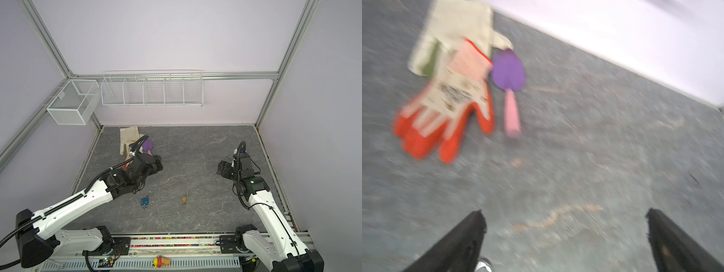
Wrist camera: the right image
Q: The orange-and-white glove at (x=447, y=105) — how far ahead of the fingertips along the approach axis?
A: Approx. 22.3 centimeters.
Q: How should I move, left or right, to get my gripper in line with the orange-and-white glove at (x=447, y=105)?
A: Pretty sure it's left.
Q: Fingertips to the pink handle at (x=512, y=114), what's the distance?
A: It measures 25.8 centimeters.
